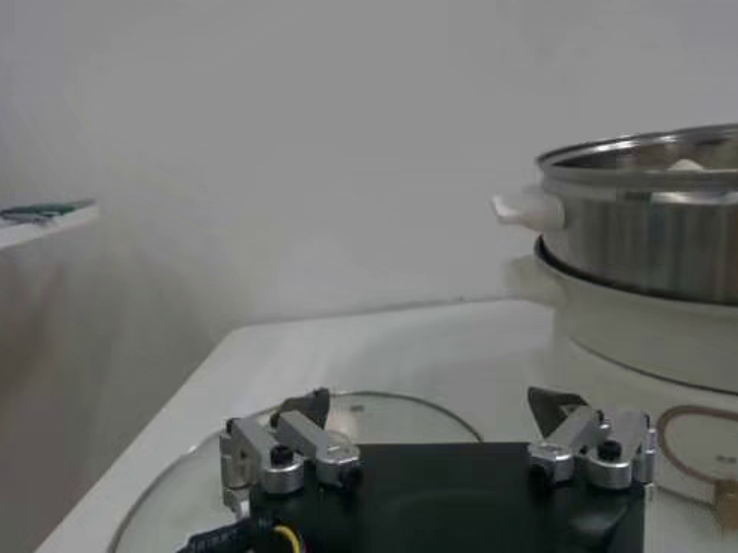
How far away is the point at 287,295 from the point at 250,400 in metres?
0.23

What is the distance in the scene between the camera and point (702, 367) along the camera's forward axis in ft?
0.89

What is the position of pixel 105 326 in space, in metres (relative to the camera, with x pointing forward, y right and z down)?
(0.786, -0.403, 0.078)

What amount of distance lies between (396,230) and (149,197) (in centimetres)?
34.8

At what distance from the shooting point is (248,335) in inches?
27.89

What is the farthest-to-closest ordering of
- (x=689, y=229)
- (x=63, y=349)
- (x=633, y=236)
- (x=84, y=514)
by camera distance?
(x=63, y=349), (x=84, y=514), (x=633, y=236), (x=689, y=229)

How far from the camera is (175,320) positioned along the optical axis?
2.527ft

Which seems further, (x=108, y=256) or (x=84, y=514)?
(x=108, y=256)

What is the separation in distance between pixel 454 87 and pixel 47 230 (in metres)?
0.49

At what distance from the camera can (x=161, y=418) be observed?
53.1 centimetres

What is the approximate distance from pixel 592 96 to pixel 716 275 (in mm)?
440

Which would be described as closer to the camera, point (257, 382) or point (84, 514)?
point (84, 514)

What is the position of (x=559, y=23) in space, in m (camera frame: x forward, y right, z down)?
(0.585, 0.233, -0.308)

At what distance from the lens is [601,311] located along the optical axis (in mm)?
312

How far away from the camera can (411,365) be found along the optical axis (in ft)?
1.81

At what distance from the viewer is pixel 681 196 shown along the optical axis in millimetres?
248

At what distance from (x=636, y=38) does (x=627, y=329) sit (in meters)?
0.46

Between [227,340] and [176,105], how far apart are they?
12.66 inches

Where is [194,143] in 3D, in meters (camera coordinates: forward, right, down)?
(0.682, -0.233, -0.178)

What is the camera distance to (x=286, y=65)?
638 mm

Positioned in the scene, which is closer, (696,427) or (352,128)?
(696,427)

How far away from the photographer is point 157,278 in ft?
2.46

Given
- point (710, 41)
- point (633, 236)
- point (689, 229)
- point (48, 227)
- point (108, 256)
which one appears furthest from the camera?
point (108, 256)
